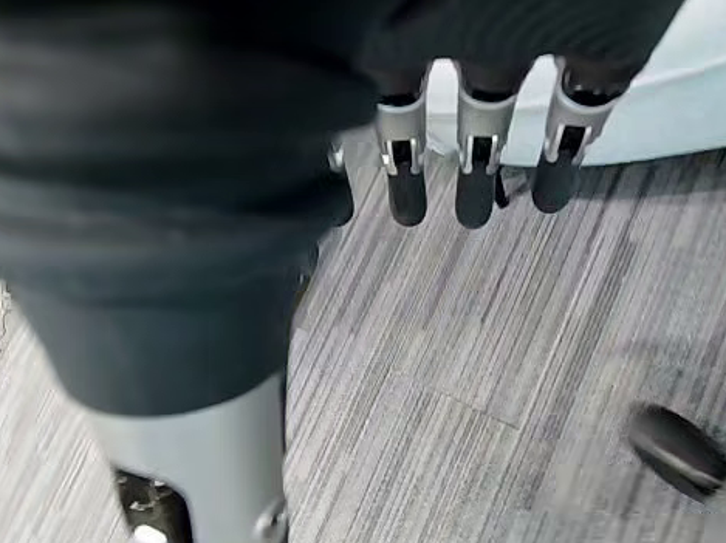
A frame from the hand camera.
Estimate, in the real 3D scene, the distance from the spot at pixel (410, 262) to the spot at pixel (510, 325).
259 millimeters
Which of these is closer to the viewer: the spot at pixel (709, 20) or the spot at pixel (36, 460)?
the spot at pixel (709, 20)
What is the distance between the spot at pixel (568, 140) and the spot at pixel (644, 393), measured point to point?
568 millimeters
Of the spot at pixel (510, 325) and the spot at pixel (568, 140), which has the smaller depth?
the spot at pixel (568, 140)
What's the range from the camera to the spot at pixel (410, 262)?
936 millimeters
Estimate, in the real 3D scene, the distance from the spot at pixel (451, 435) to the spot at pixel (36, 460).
1649 millimeters
